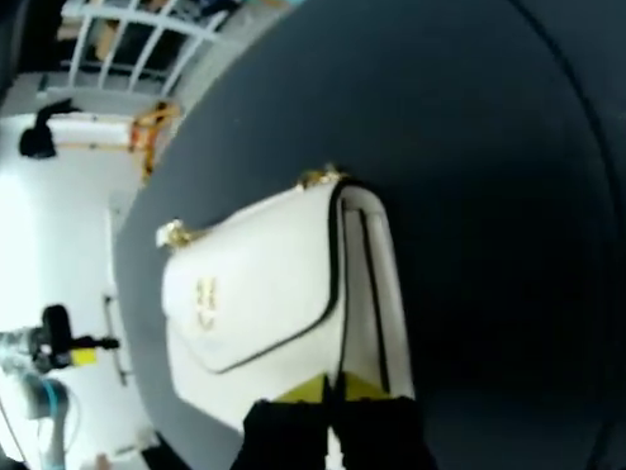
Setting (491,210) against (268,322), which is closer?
(491,210)

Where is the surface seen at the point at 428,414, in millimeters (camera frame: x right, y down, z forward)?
(63, 98, 114)

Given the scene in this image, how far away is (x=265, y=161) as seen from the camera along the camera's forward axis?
0.21 meters

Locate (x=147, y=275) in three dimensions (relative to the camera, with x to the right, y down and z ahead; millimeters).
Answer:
(-330, 69, 461)

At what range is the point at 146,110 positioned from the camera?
2716 millimetres

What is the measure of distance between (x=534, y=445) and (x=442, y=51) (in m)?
0.22

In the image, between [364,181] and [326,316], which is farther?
[364,181]

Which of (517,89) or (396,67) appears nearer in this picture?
(517,89)

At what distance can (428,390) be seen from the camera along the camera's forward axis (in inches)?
4.58

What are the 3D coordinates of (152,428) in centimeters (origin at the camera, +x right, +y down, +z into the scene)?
(-166.0, 182.1, 180.5)

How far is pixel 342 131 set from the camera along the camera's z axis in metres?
0.16

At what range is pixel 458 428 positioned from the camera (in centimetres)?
10.2

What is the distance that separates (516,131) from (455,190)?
0.04 metres

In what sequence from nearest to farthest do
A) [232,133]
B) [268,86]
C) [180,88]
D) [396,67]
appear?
[396,67] < [268,86] < [232,133] < [180,88]

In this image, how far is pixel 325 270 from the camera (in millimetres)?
111

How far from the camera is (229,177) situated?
0.25 m

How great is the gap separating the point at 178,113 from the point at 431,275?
3179 millimetres

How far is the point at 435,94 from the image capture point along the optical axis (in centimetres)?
12.2

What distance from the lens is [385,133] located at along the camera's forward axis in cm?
14.2

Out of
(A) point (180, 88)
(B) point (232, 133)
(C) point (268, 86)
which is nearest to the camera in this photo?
(C) point (268, 86)

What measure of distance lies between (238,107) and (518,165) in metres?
0.25

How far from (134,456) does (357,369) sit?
2.99 metres

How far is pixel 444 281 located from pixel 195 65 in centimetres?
342.8
